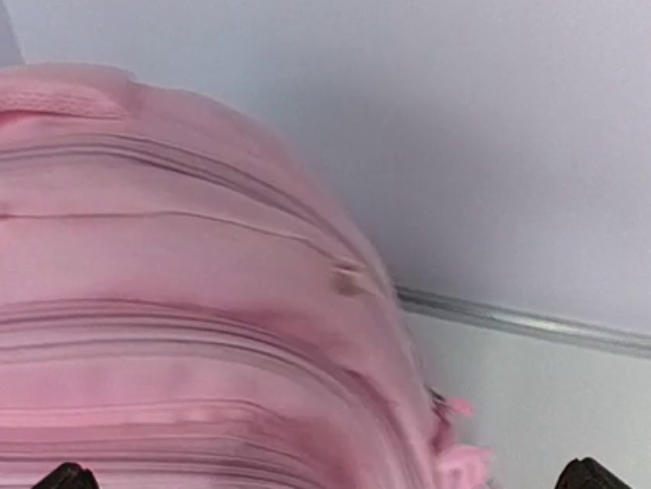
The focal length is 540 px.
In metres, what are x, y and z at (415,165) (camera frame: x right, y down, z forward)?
(0.093, -0.081, 0.551)

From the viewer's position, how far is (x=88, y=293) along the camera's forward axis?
0.18 meters

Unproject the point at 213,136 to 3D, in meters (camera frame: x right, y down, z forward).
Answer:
(-0.045, -0.043, 0.211)

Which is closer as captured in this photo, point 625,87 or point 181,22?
point 625,87

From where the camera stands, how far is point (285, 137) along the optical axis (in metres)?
0.60

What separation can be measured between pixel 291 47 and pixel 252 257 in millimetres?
384

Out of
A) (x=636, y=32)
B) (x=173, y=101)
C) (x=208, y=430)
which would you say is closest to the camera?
(x=208, y=430)

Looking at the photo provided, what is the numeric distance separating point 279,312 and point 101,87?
11.3 cm

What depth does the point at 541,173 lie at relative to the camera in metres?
0.49

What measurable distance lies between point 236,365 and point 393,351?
73mm

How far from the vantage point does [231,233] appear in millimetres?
195

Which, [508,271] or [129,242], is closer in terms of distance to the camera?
[129,242]

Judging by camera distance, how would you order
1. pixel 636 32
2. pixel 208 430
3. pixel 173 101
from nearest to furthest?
pixel 208 430 < pixel 173 101 < pixel 636 32

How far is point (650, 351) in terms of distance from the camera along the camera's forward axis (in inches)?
20.10

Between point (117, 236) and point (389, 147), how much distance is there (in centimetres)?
40.4

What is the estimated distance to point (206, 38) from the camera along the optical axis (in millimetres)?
559

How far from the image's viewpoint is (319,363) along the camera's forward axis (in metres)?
0.20

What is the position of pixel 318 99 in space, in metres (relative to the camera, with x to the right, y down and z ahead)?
(-0.008, -0.151, 0.552)

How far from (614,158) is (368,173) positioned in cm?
25.8

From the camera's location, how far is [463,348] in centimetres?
56.5

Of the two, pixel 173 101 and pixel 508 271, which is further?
pixel 508 271

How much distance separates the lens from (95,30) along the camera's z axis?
0.63 metres

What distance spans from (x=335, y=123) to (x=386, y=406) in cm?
38.9
